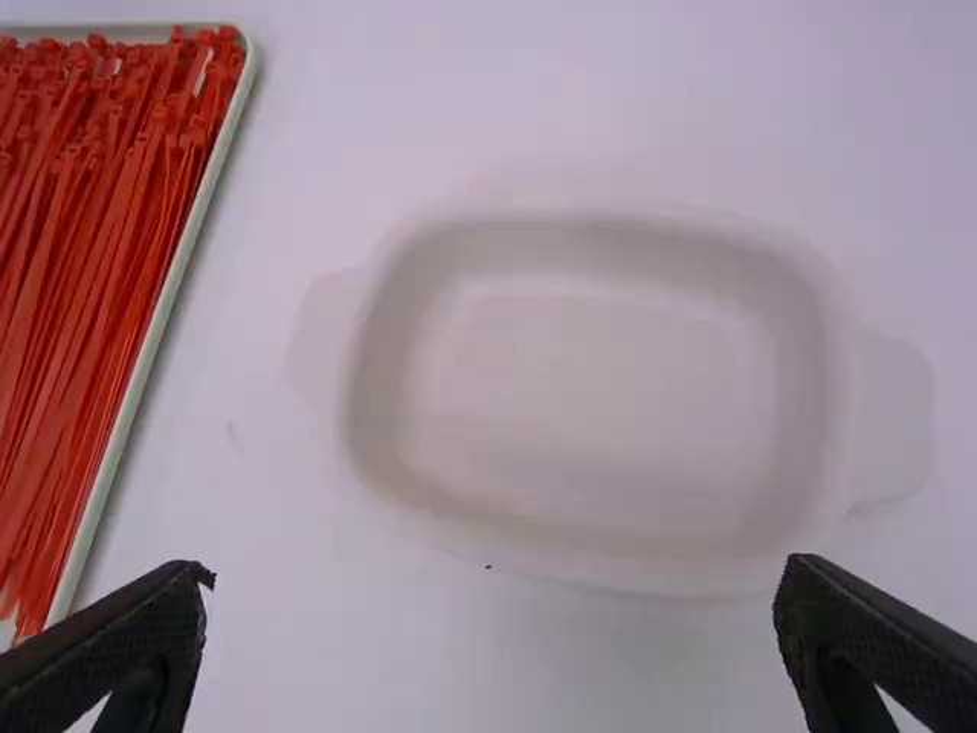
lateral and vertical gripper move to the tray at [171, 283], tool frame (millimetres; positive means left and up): (168, -21)
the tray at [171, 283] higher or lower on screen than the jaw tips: higher
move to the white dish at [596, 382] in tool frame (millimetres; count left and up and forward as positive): (-45, -45, 164)
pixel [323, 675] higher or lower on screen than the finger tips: lower
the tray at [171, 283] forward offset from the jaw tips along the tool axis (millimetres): 230
